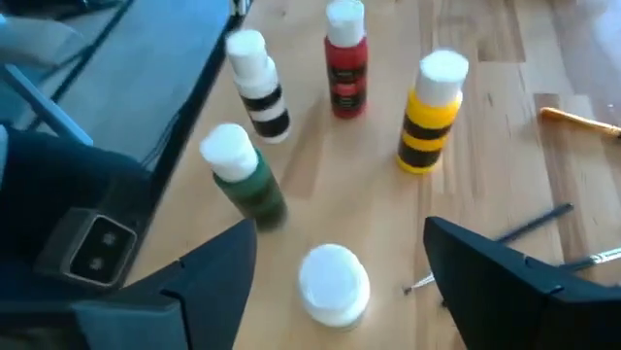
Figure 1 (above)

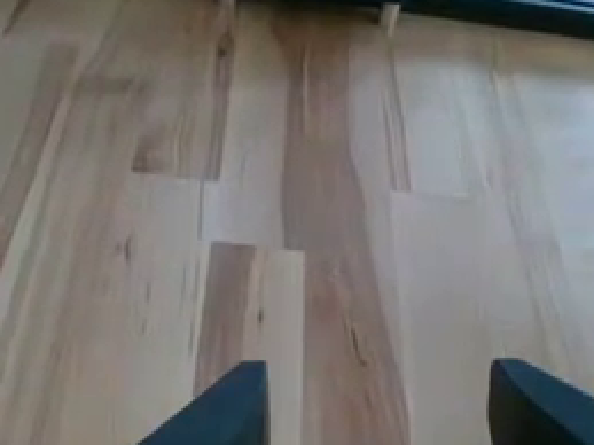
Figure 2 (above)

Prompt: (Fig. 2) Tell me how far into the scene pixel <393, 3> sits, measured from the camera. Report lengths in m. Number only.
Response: 0.477

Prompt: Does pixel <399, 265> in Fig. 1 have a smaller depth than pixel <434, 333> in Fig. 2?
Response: yes

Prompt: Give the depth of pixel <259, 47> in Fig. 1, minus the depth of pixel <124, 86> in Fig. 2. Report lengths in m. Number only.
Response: -0.203

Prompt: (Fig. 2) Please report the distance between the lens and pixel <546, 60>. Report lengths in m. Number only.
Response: 0.492

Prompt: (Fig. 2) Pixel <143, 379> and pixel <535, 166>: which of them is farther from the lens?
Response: pixel <535, 166>

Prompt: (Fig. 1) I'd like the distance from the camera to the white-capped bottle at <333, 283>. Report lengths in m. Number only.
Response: 0.128

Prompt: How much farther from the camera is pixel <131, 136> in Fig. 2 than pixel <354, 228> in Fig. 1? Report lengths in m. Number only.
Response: 0.148

